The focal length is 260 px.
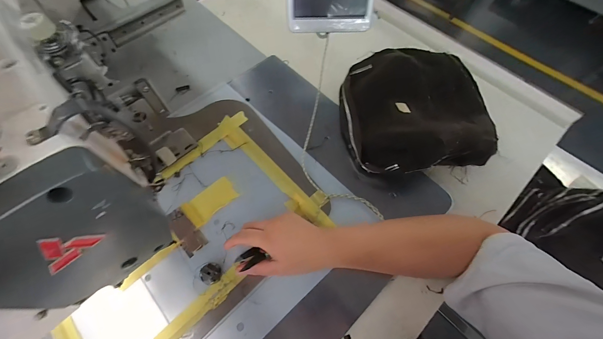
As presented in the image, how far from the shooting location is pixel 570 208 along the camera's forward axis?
1.685 ft

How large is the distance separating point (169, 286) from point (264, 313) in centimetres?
13.8

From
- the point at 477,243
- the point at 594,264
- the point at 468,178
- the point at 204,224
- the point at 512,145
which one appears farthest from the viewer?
the point at 512,145

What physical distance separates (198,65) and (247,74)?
106 mm

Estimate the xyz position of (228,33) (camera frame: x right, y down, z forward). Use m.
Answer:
(-0.171, -0.319, 0.612)

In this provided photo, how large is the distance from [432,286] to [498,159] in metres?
0.25

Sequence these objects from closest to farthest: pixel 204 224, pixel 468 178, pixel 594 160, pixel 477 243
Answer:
pixel 477 243 → pixel 204 224 → pixel 468 178 → pixel 594 160

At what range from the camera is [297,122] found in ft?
1.60

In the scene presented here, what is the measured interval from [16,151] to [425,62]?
0.56 m

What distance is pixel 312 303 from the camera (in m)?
0.61

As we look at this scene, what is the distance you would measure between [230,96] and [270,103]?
3.29 inches

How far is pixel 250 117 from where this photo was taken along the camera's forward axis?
0.49 metres

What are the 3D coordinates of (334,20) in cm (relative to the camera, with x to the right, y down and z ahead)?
(5.9, -26.8, 47.1)

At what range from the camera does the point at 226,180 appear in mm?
434

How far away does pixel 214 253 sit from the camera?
1.255ft

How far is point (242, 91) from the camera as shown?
0.52 meters

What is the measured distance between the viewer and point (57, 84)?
21.8 centimetres

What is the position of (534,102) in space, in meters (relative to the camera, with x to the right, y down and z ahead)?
(0.466, -0.133, 0.524)

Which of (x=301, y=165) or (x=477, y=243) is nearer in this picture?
(x=477, y=243)

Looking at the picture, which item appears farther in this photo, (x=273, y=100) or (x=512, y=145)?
(x=512, y=145)

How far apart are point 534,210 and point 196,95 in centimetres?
77.0

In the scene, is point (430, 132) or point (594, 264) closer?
point (430, 132)

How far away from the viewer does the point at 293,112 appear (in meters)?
0.50
